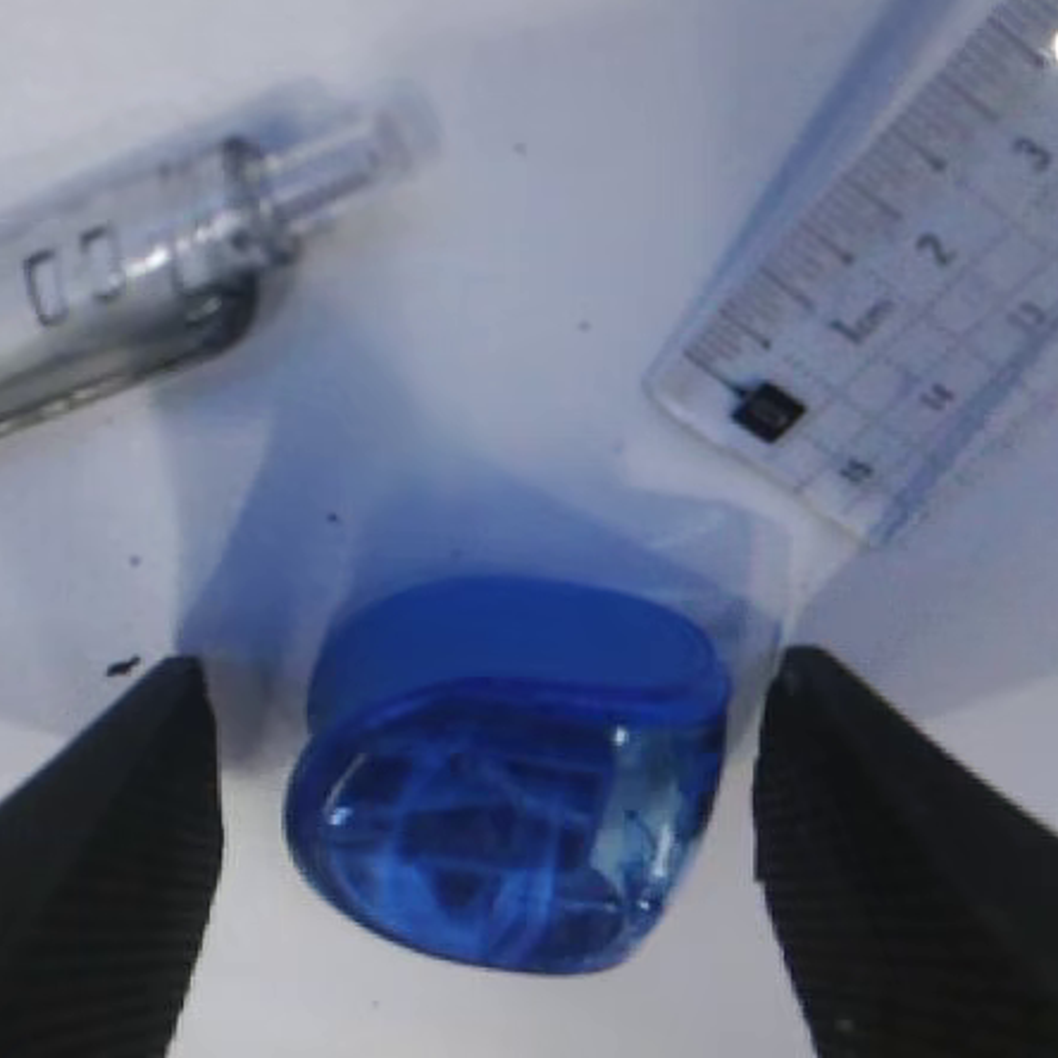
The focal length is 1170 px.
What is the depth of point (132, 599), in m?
0.118
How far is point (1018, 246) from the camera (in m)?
0.097
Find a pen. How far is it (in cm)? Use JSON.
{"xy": [63, 332], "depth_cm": 9.3}
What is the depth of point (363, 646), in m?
0.114
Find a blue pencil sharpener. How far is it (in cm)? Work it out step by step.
Pixel: (501, 799)
Edge pixels: (308, 726), (711, 814)
Apparent size = sqrt((711 - 308)**2 + (814 - 726)**2) = 412 px
True size ~ 4.0 cm
Depth = focal length * true size / apparent size = 1170 * 4.0 / 412 = 11.4 cm
